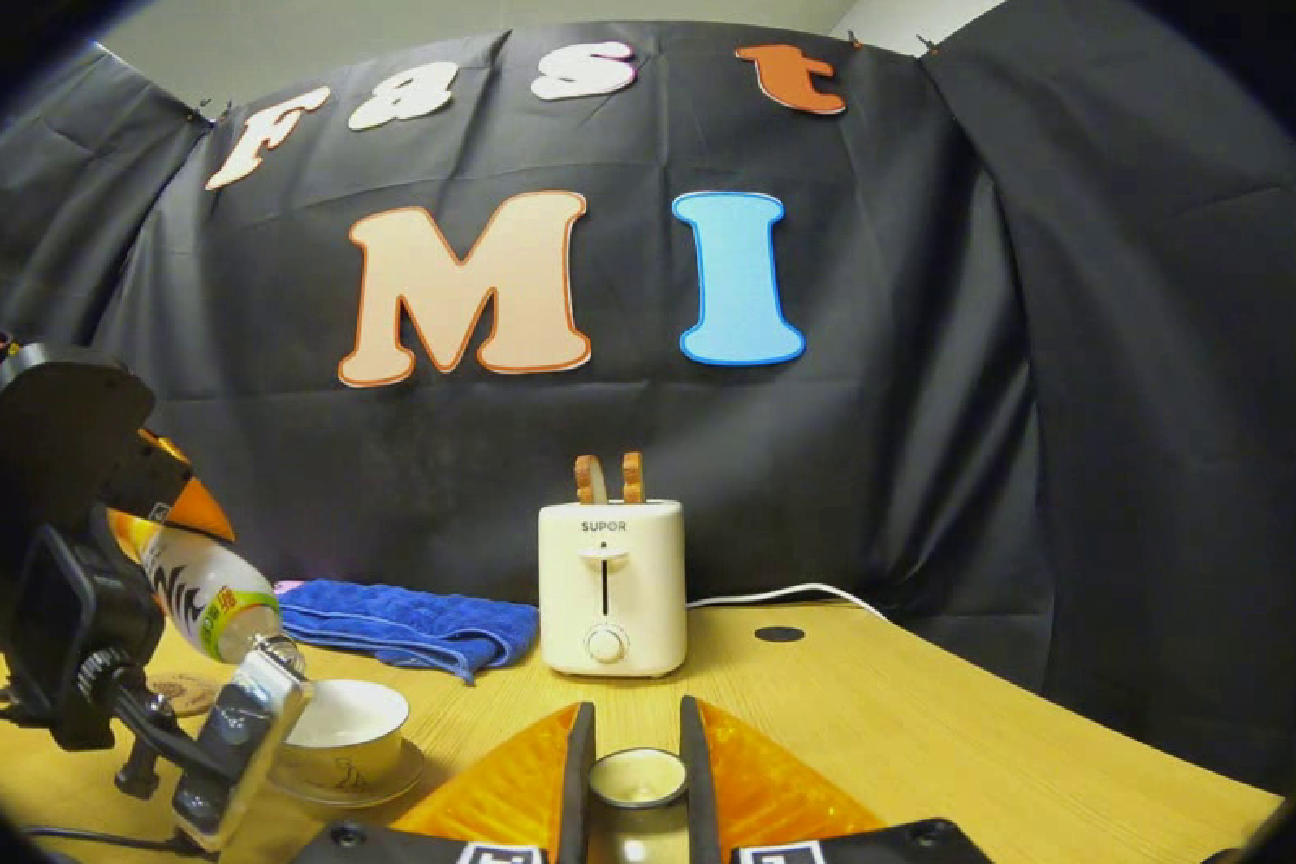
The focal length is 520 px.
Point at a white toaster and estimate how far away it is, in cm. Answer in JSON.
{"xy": [611, 587], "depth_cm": 45.7}
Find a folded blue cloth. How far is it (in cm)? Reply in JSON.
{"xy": [406, 624], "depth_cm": 52.4}
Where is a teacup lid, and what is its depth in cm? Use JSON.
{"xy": [637, 778], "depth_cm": 11.2}
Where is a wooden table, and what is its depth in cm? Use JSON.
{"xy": [984, 760], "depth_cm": 23.5}
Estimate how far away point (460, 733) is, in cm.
32.8
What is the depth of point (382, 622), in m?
0.52
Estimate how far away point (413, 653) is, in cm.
46.6
